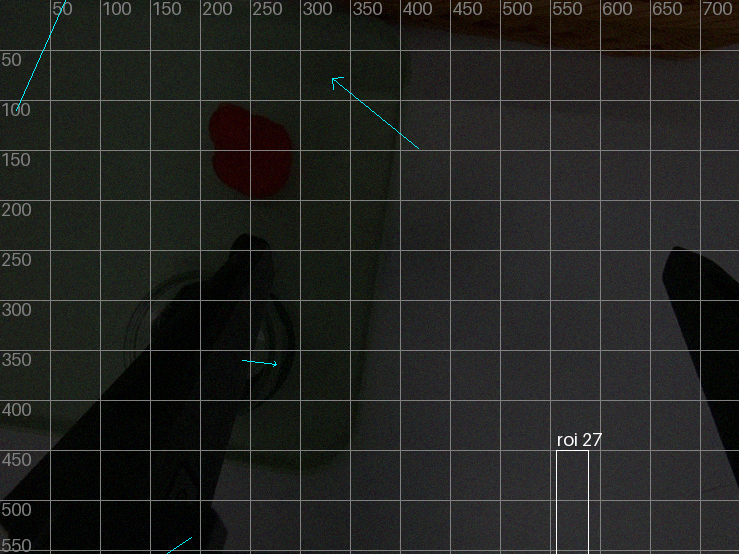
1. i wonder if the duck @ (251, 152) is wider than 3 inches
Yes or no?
No.
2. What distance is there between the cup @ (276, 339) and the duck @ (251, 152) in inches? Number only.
4.1
